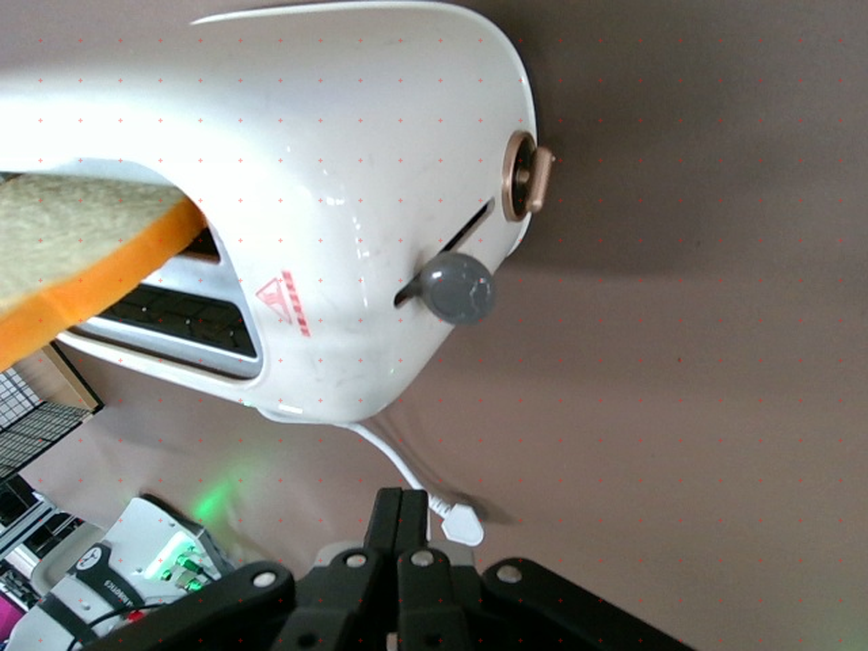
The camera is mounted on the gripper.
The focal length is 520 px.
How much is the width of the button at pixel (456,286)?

2.3 cm.

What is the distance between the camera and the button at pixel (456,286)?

15.1 cm.

